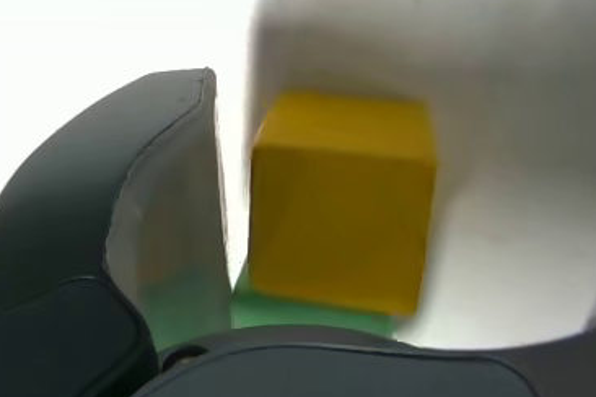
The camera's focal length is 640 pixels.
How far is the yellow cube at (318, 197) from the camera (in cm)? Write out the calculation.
Real span ~ 3.7 cm
Endpoints: (251, 190), (431, 211)
Span in pixels = sqrt((431 - 251)**2 + (211 - 190)**2) = 181 px
Distance from the camera = focal length * real span / span in pixels = 640 * 3.7 / 181 = 13.1 cm
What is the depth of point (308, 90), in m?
0.175
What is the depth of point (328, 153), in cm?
13.3
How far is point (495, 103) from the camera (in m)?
0.164
